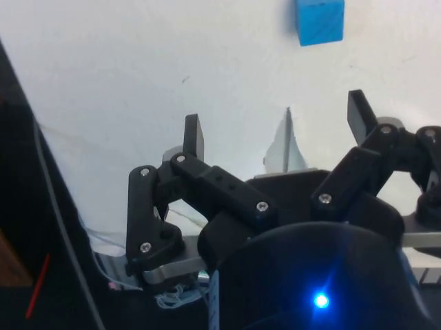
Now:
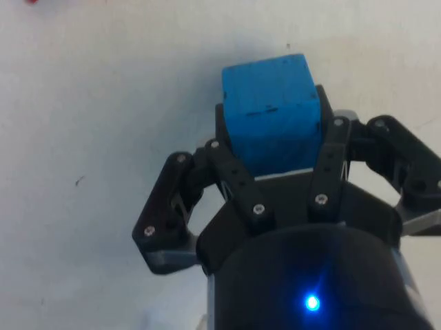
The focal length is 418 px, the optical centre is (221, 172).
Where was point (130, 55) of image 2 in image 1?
out of view
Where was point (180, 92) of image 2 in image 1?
[261, 22]
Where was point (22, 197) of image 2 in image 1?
[146, 87]
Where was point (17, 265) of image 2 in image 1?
[127, 140]
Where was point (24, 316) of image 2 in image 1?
[118, 185]
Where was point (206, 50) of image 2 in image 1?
out of view
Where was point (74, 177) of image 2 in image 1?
[183, 75]
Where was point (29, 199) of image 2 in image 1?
[150, 89]
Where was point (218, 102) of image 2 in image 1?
[283, 30]
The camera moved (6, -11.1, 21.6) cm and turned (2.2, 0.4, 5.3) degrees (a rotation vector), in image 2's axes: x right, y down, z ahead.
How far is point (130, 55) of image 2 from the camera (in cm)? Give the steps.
In image 1: out of view, so can't triangulate
Estimated depth ≈ 29.6 cm
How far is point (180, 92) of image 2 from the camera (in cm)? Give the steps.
In image 1: (261, 22)
Lens distortion: small
With the camera's turn undone = (261, 22) rotated by (-2.2, -0.4, -5.3) degrees = (244, 37)
Parallax in x = 244 - 180 = 64 px
Pixels from centre = 244 - 221 = 23 px
Depth = (focal length · move right - pixels from centre · move ahead) / parallax = (418 · 6 - 23 · 21.6) / 64 = (2508 - 496.8) / 64 = 2011.2 / 64 = 31.4 cm
